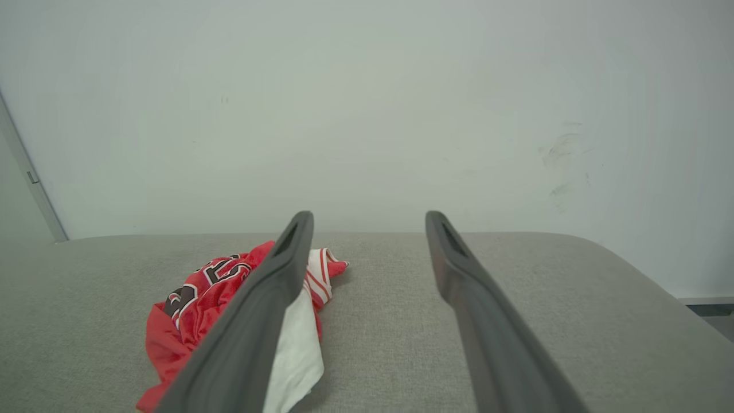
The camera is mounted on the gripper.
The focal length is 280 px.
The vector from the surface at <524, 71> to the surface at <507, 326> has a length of 64.3 centimetres.
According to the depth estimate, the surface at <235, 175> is 69.4 centimetres from the camera.
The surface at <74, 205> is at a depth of 78.3 centimetres.
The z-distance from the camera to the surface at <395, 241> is 47.5 centimetres.
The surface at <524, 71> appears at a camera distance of 55.5 centimetres.
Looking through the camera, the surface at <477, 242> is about 46.1 centimetres away.
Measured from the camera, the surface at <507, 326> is 6.4 centimetres away.
